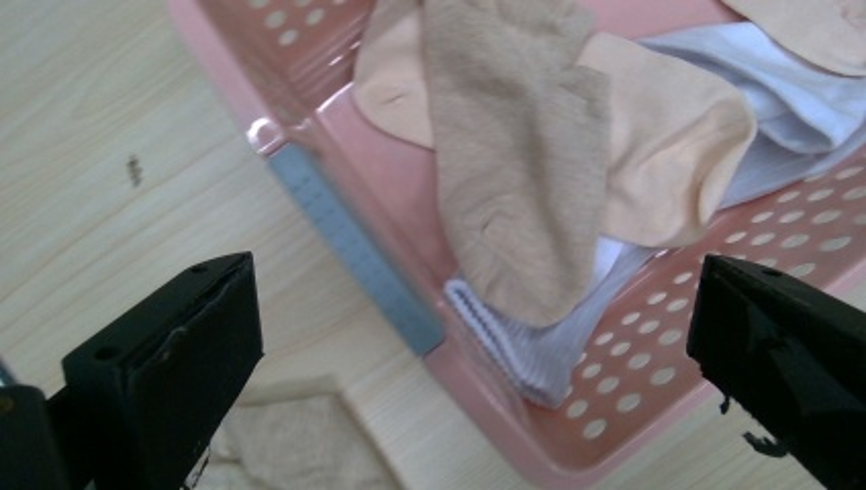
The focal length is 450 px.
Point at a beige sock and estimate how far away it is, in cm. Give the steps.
Pixel: (517, 103)
Edge pixels: (440, 166), (605, 155)
Apparent span = √((605 − 440)² + (166 − 155)²) = 165 px
True span ≈ 7.3 cm
Depth = focal length × true span ÷ apparent span = 450 × 7.3 ÷ 165 = 19.9 cm
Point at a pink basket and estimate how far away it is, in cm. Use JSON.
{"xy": [274, 45], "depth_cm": 19.4}
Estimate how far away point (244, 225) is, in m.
0.224
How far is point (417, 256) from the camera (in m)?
0.216
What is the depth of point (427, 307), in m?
0.145
